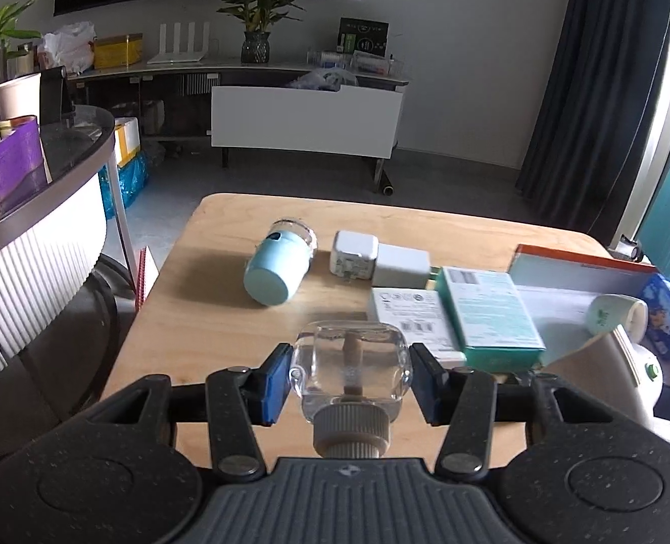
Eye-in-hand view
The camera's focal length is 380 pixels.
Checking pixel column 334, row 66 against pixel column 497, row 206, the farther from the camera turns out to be pixel column 497, row 206.
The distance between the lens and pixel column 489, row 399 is 3.2 inches.
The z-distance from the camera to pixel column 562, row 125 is 43.0 inches.
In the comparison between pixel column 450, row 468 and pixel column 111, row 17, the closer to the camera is pixel column 450, row 468.
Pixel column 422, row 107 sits 51.6 inches from the camera.
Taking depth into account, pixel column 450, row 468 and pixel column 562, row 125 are 55.3 inches apart.
